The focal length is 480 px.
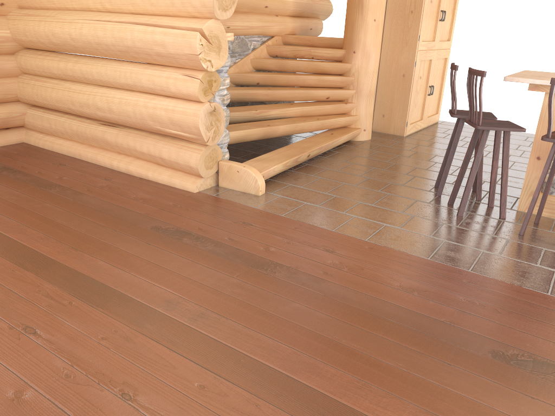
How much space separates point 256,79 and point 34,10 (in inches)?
112

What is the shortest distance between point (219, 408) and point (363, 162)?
450 centimetres

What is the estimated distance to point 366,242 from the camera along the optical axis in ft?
12.7

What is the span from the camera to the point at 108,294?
2.98 m

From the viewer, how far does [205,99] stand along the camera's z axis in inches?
179

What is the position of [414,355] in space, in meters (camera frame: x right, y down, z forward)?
(0.73, 0.78, 2.56)

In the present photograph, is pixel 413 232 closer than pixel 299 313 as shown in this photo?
No

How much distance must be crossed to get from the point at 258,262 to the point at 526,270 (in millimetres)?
1972

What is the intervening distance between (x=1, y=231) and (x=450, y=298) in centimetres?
337

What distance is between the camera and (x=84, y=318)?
8.97 feet

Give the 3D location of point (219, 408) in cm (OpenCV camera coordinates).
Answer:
(-26, 90, 215)

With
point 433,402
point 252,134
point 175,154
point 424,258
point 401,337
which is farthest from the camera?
point 252,134

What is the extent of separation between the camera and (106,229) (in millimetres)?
3883

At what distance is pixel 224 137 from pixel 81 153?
1903mm

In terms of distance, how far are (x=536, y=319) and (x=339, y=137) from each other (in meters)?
4.06

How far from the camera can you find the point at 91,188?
188 inches

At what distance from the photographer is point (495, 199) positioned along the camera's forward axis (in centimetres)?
503

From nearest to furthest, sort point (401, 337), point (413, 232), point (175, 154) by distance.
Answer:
point (401, 337)
point (413, 232)
point (175, 154)

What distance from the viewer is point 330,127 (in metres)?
6.76

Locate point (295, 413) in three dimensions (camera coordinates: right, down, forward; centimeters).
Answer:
(8, 92, 214)

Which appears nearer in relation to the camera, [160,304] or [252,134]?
[160,304]

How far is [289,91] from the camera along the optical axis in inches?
262

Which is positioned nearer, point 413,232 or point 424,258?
point 424,258
